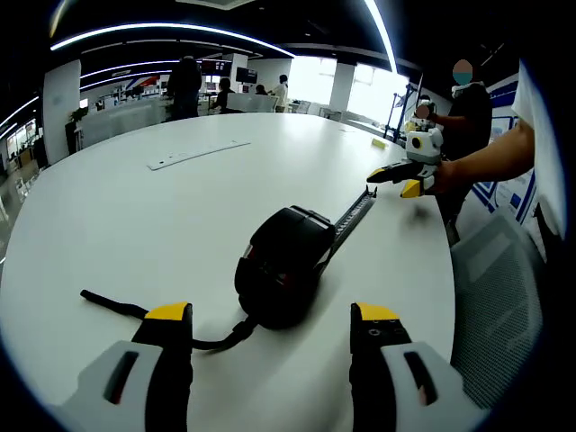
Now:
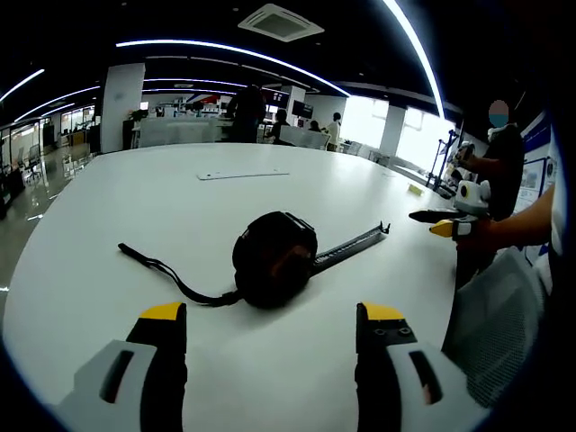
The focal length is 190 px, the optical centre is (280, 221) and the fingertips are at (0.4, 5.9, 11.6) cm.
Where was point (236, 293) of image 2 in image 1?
[247, 321]
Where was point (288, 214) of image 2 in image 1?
[296, 209]
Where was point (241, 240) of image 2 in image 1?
[243, 261]
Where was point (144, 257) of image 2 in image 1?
[115, 303]
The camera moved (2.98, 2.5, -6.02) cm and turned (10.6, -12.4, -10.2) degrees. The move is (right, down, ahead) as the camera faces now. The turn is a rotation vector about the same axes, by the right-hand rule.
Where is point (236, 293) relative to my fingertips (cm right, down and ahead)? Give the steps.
Same point in image 1: (247, 321)
Lens distortion: large, but it mostly cancels out here
With the camera's turn undone = (247, 321) rotated by (-10.6, 12.4, 10.2) degrees = (265, 363)
Disparity in y = 363 - 293 = 70 px
Pixels from centre = 363 - 221 = 142 px
Depth = (focal length × move down - pixels from centre × move ahead) / disparity = (190 × 2.5 - 142 × (-6.02)) / 70 = (475 - (-854.84)) / 70 = 1329.84 / 70 = 19.0 cm
Right of the camera ≈ -4.7 cm
Down from the camera ≈ 7.8 cm
From the fingertips = (right, down, depth) - fingertips = (-4.7, 7.8, 19.0) - (0.4, 5.9, 11.6) = (-5.1, 1.9, 7.4) cm
Is that point where the fingertips would close? no
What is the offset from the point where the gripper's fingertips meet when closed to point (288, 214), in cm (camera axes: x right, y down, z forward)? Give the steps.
Same point in image 1: (296, 209)
Lens distortion: small
With the camera's turn undone = (296, 209) rotated by (-10.6, 12.4, 10.2) degrees = (338, 251)
Disparity in x = 338 - 288 = 50 px
Pixels from centre = 338 - 280 = 58 px
Depth = (focal length × move right - pixels from centre × move ahead) / disparity = (190 × 2.98 - 58 × (-6.02)) / 50 = (566.2 - (-349.16)) / 50 = 915.36 / 50 = 18.3 cm
Right of the camera = (x - centre x) × depth / focal length = (288 - 280) × 18.3 / 190 = 0.8 cm
Down from the camera = (y - centre y) × depth / focal length = (214 - 221) × 18.3 / 190 = -0.7 cm
From the fingertips = (right, down, depth) - fingertips = (0.8, -0.7, 18.3) - (0.4, 5.9, 11.6) = (0.4, -6.6, 6.7) cm
Is that point where the fingertips would close? no
